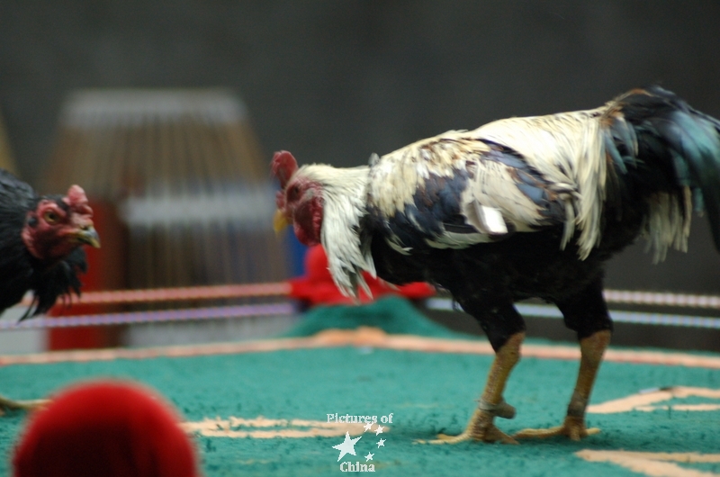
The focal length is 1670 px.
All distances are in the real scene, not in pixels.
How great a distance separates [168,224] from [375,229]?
20.2ft

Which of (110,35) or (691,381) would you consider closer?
(691,381)

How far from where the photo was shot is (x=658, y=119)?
4676 millimetres

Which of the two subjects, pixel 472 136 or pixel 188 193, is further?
pixel 188 193

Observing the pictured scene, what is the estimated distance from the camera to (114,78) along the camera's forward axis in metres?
14.4

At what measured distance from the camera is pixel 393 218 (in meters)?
5.17

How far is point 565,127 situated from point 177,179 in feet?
23.4

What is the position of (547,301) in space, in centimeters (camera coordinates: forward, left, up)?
(547, -62, -21)

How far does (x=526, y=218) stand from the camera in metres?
4.71

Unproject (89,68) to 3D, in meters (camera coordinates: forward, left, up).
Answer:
(14.27, 2.32, 1.45)

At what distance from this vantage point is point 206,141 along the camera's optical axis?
479 inches

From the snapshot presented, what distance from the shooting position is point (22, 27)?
13984 mm

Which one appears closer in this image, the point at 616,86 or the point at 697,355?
the point at 697,355

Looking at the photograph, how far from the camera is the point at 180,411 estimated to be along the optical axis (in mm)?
6469

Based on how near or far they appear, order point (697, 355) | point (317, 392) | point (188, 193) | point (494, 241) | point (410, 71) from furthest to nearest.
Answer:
point (410, 71), point (188, 193), point (697, 355), point (317, 392), point (494, 241)

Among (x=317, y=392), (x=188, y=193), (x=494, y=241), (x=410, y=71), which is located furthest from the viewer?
(x=410, y=71)

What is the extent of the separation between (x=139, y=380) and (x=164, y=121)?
3990mm

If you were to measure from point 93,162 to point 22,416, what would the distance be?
5.37m

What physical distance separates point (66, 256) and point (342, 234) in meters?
1.58

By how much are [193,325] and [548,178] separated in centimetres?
737

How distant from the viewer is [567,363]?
9.24m

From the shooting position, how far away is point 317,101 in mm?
14484

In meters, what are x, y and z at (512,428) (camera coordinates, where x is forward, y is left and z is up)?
(5.71, -0.52, -0.65)
